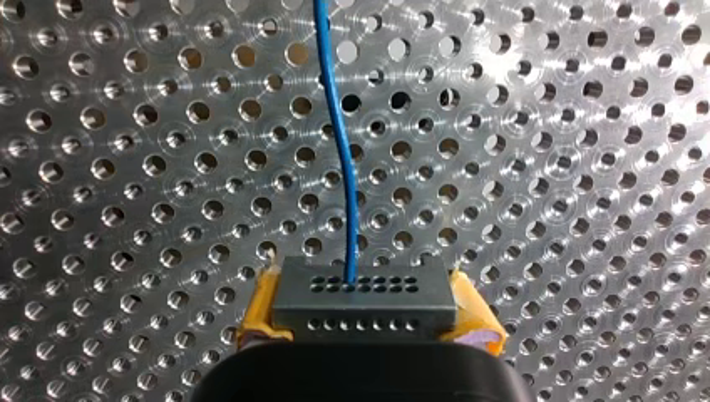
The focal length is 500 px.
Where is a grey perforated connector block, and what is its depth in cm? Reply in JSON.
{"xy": [392, 307], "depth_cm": 11.2}
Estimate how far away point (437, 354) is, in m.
0.079
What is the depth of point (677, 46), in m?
0.207
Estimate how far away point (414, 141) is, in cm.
21.0
